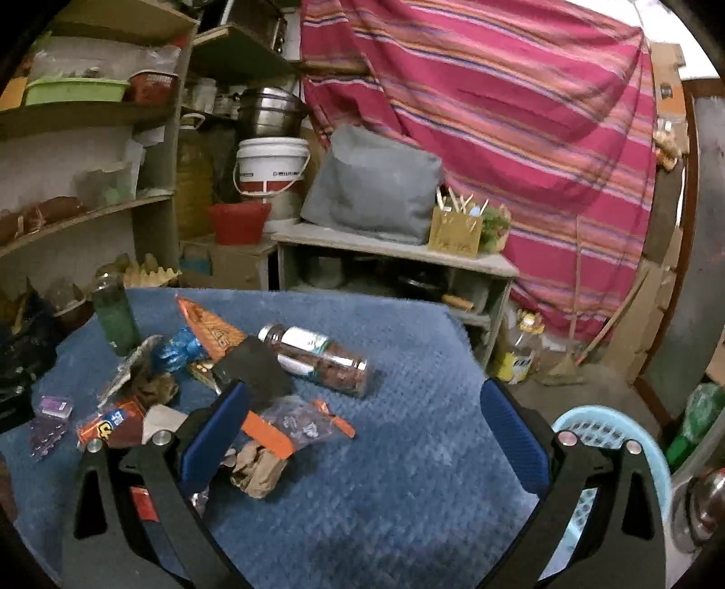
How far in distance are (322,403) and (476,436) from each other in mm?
180

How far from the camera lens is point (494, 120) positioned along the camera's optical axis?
90.7 cm

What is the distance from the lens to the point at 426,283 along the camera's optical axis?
0.876 metres

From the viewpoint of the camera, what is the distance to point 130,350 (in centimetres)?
29.8

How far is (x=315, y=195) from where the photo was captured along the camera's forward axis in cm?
99.9

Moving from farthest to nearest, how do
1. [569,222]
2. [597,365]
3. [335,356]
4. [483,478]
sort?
[597,365]
[569,222]
[335,356]
[483,478]

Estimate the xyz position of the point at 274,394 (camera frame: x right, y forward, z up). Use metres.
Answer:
(-0.100, 0.290, -0.108)

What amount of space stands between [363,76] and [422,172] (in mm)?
607

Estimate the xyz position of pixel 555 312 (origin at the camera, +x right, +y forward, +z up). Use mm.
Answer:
(975, 1178, -74)

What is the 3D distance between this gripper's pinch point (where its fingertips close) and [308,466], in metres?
0.166

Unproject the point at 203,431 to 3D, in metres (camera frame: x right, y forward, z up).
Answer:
(-0.050, 0.069, -0.042)

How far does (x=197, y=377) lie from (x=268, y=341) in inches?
4.38

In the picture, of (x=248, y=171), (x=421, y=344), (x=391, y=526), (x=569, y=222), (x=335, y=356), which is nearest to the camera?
(x=391, y=526)

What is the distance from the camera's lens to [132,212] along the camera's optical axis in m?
0.753

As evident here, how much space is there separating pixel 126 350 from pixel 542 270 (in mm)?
1486

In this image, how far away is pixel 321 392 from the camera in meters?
0.326

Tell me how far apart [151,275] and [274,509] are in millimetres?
893

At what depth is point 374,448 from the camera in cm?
25.4

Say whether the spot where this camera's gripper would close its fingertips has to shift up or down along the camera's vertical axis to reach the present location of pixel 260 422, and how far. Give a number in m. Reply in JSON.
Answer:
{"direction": "down", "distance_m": 0.072}

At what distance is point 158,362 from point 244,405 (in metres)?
0.282

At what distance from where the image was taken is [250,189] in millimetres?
958

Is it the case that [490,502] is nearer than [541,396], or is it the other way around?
[490,502]

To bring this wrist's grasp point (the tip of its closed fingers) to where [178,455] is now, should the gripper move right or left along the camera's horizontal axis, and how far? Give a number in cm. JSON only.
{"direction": "left", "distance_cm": 5.4}

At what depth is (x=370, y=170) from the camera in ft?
2.701

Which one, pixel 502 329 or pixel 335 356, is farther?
pixel 502 329

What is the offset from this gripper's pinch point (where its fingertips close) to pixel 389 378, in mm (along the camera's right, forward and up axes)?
(33, 227, -70)

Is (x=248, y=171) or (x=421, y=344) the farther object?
(x=248, y=171)
